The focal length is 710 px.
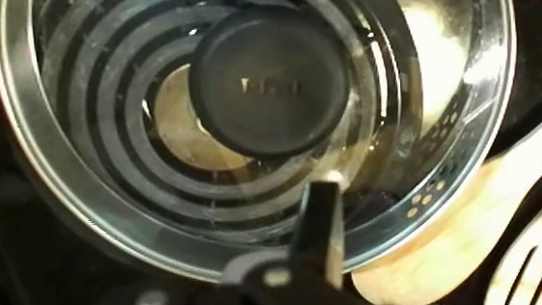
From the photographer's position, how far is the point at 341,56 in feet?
0.85

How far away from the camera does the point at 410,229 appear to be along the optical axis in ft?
1.04

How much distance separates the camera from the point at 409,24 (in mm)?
303

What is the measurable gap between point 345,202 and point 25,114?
0.15 m

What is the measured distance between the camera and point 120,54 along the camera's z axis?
0.32 meters

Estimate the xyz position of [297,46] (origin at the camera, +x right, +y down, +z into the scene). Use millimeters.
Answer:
(9, -36, 244)

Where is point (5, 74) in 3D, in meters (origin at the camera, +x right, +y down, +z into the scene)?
(-0.107, -0.032, 0.318)

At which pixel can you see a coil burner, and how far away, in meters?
[116,158], 0.339 meters

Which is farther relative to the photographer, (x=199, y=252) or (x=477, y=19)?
(x=199, y=252)

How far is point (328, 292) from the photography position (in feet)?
0.37

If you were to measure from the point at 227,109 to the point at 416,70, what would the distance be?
0.344ft

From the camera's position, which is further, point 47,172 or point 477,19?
point 47,172

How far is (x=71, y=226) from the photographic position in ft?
1.19

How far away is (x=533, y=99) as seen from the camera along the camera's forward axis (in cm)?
33.3

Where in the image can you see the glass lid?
(270, 81)

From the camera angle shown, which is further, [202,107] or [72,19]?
[72,19]

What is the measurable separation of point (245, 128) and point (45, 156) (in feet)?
0.40

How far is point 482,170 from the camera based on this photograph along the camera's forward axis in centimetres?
34.2

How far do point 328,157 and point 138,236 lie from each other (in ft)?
0.31
